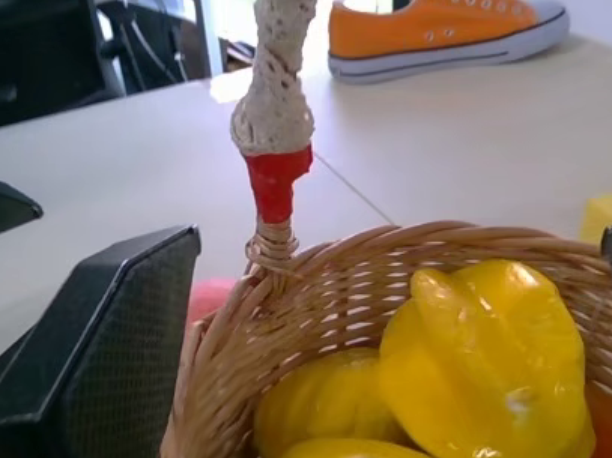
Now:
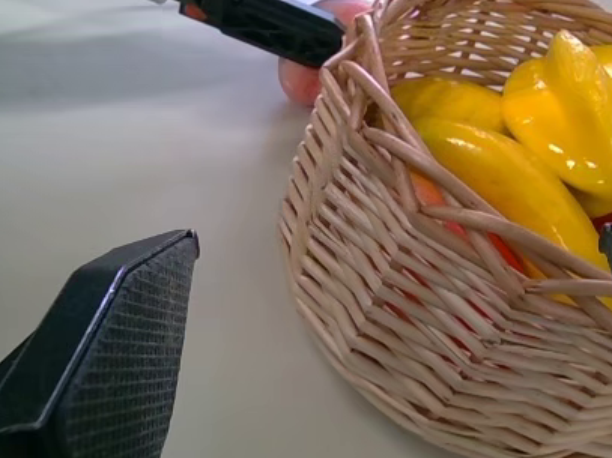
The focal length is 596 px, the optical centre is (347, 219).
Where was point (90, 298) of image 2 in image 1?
on the gripper
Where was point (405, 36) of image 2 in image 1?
[253, 338]
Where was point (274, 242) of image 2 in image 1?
out of view
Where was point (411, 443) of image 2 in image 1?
out of view
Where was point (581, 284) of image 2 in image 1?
out of view
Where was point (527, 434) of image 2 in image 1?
out of view
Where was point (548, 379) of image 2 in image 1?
out of view
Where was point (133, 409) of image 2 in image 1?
on the gripper
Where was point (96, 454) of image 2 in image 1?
on the gripper
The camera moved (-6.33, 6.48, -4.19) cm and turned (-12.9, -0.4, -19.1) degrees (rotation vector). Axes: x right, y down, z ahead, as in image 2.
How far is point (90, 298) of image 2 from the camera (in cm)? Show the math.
Match in image 1: it moves with the camera, so can't triangulate
Depth by eye ≈ 6.8 cm
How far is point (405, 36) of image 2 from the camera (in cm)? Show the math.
Match in image 1: (253, 338)
Lens distortion: small
With the camera's turn undone = (253, 338) rotated by (12.9, 0.4, 19.1) degrees = (247, 169)
Disparity in x = 247 − 405 = -158 px
Pixels from centre = 247 − 347 = -100 px
Depth = (focal length × move right − pixels from centre × move ahead) / disparity = (596 × (-6.33) − (-100) × (-4.19)) / (-158) = (-3772.68 − 419) / (-158) = -4191.68 / (-158) = 26.5 cm
